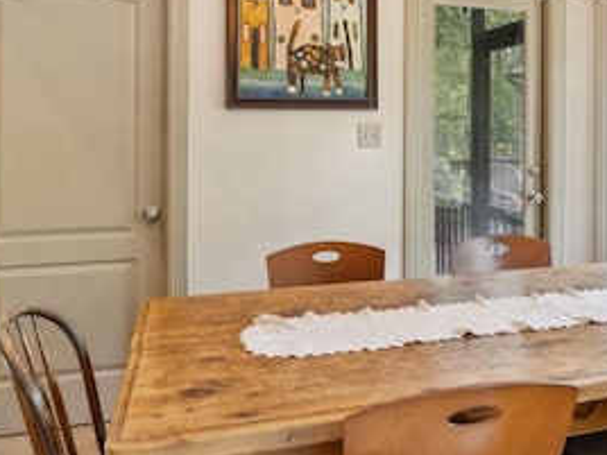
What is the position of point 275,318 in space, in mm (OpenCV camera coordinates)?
(-65, 239, 1930)

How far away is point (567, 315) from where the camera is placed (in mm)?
1826

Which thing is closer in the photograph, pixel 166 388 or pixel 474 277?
pixel 166 388

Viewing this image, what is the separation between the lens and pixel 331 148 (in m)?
3.16

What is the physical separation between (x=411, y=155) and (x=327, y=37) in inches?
27.7

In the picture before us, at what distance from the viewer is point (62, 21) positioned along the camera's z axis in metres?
2.95

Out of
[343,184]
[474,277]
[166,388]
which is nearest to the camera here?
[166,388]

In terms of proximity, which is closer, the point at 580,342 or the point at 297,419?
the point at 297,419

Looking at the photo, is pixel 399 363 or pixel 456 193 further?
pixel 456 193

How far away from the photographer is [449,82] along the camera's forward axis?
336 centimetres

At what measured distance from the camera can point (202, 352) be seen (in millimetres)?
1696

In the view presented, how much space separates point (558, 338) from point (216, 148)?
183cm

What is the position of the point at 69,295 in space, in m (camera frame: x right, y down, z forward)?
(-0.99, 0.27, 3.15)

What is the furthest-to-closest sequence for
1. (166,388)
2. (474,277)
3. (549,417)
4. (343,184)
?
(343,184)
(474,277)
(166,388)
(549,417)

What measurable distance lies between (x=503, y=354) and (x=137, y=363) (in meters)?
0.84

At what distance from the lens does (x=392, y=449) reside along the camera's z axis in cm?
122

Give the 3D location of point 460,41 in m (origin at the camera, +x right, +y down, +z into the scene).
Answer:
(0.83, -0.98, 3.34)

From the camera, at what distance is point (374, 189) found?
3235mm

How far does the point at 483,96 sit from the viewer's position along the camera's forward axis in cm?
343

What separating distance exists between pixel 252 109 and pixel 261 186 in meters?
0.36

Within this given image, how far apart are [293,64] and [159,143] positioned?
696mm

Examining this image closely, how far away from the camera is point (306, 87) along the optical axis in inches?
120

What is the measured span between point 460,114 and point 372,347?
2.07 meters
